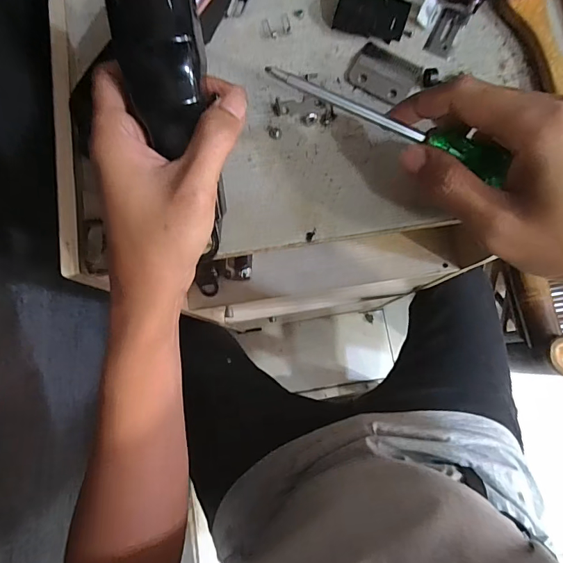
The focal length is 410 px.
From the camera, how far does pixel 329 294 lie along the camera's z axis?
2.665ft

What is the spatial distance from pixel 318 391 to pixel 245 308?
42.6 cm

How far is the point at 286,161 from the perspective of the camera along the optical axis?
295 millimetres

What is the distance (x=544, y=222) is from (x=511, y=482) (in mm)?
432

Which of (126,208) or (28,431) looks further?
(28,431)

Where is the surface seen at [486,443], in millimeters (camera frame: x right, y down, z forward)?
(265, 208, 530)

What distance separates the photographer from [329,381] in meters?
1.127

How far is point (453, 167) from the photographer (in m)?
0.216

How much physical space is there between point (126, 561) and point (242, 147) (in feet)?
1.035

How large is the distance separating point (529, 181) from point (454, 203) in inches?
1.39

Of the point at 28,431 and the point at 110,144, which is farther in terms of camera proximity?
the point at 28,431

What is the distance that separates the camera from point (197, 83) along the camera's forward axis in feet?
0.736

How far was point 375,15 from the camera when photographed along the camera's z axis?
11.50 inches

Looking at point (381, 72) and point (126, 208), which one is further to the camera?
point (381, 72)

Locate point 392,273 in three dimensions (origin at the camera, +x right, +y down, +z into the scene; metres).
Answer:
(0.151, -0.011, 0.558)

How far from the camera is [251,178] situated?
11.58 inches

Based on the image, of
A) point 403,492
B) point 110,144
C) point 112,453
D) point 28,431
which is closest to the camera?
point 110,144

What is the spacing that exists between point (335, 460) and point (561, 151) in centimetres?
42.6

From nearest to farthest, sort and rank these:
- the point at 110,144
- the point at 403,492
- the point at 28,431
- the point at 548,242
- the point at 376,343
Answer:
the point at 548,242, the point at 110,144, the point at 403,492, the point at 28,431, the point at 376,343

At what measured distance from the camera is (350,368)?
3.714ft

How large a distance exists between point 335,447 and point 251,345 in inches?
25.39

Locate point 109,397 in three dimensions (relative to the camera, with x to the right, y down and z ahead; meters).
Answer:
(-0.110, 0.074, 0.263)

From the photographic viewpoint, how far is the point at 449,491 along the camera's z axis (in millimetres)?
405
